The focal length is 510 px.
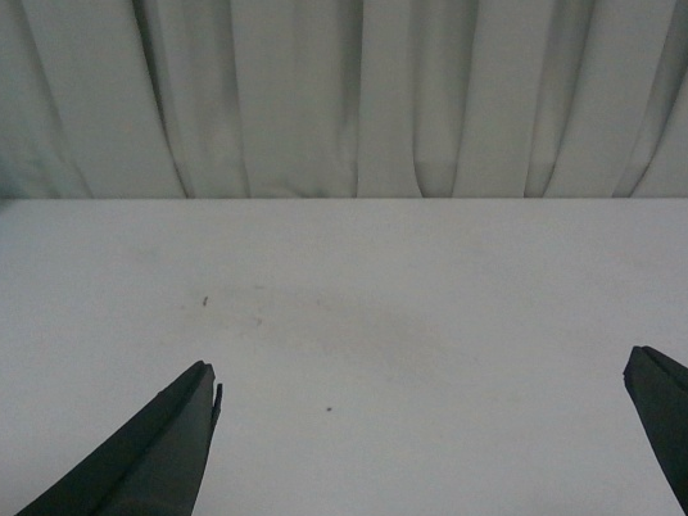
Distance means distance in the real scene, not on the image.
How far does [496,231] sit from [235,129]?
0.349 metres

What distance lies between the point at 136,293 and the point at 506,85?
1.524 ft

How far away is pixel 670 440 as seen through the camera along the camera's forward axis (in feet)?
0.284

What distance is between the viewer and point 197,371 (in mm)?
94

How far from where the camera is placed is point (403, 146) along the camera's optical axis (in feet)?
2.001

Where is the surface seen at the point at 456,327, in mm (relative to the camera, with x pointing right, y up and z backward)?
(108, -67, -489)

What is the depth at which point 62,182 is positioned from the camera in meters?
0.661

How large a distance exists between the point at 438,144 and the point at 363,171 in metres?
0.097

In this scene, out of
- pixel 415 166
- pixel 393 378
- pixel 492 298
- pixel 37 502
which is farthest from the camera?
pixel 415 166

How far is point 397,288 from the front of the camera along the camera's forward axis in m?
0.544

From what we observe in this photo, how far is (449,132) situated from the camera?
61.5cm

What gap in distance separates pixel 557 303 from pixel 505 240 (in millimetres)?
137

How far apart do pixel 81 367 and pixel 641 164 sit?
0.678 metres

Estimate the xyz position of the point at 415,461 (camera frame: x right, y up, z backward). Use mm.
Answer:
(51, -146, -368)

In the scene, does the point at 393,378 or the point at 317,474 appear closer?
the point at 317,474

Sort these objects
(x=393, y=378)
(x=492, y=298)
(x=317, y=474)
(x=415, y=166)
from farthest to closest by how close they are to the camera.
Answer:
(x=415, y=166) → (x=492, y=298) → (x=393, y=378) → (x=317, y=474)

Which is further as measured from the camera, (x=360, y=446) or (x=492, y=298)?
(x=492, y=298)

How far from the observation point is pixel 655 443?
0.088m

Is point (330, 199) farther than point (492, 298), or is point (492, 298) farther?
point (330, 199)

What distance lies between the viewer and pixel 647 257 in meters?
0.590

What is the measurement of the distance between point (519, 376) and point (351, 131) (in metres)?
0.343

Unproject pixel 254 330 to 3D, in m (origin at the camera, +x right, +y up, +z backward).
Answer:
(-0.085, -0.069, -0.493)

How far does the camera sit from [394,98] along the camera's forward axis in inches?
22.56
